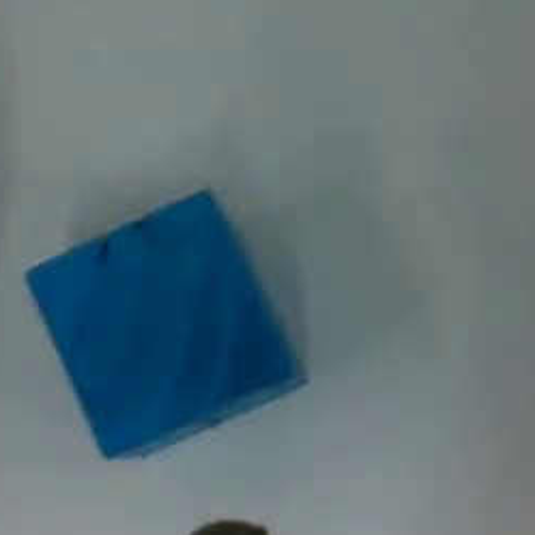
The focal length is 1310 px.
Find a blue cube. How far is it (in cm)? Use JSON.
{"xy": [170, 340], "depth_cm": 30.2}
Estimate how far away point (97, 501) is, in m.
0.346
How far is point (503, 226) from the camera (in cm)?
34.8
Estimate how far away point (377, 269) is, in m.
0.349
